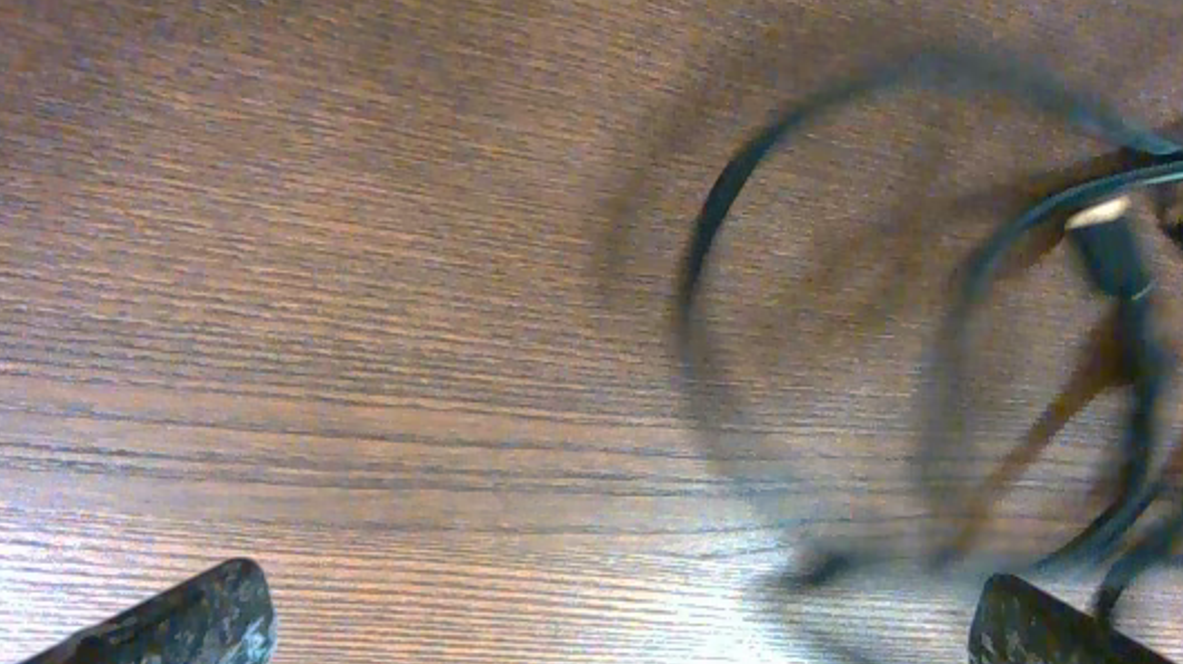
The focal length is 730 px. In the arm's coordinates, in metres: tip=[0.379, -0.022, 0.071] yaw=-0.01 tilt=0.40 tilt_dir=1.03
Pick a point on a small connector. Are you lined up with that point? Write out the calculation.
Small connector: at (1099, 226)
Going straight down, the gripper lands at: (561, 452)
Offset right in the image ≈ 0.149 m
Offset up in the image ≈ 0.056 m
Image right, in the arm's axes = (cos(yaw), sin(yaw)) = (cos(-0.01), sin(-0.01)) = (1.000, -0.010)
Image up, in the arm's axes = (-sin(yaw), cos(yaw)) = (0.010, 1.000)
Move = offset right · image right + offset up · image up = 0.149 · (1.000, -0.010) + 0.056 · (0.010, 1.000) = (0.150, 0.055) m
New position = tip + move = (0.379, -0.022) + (0.150, 0.055) = (0.529, 0.033) m
Length of the move = √(0.150² + 0.055²) = 0.160 m
Lined up (within 0.02 m)? 0.160 ≥ 0.02, so no
